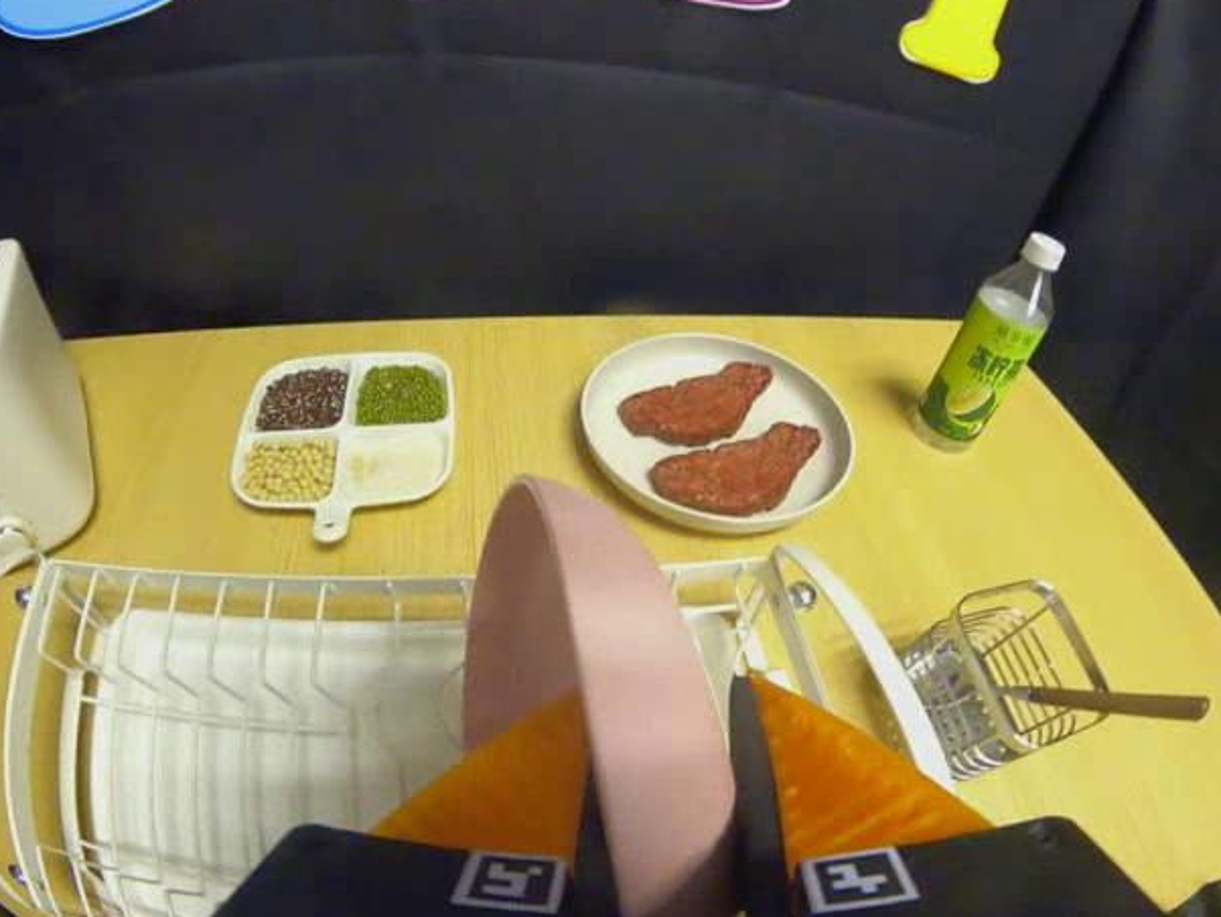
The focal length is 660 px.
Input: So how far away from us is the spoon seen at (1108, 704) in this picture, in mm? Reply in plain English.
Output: Measured from the camera, the spoon seen at (1108, 704) is 237 mm away.
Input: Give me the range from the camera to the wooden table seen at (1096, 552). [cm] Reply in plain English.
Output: Seen from the camera, the wooden table seen at (1096, 552) lies at a depth of 45.9 cm.
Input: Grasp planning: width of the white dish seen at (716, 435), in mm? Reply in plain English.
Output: The true width of the white dish seen at (716, 435) is 201 mm.
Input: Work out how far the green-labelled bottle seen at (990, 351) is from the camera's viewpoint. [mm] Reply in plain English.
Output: Looking through the camera, the green-labelled bottle seen at (990, 351) is about 456 mm away.
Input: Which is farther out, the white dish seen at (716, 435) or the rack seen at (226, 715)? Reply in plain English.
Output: Between the white dish seen at (716, 435) and the rack seen at (226, 715), the greater distance from the camera belongs to the white dish.
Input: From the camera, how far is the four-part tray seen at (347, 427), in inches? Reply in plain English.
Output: The estimated depth of the four-part tray seen at (347, 427) from the camera is 16.3 in.
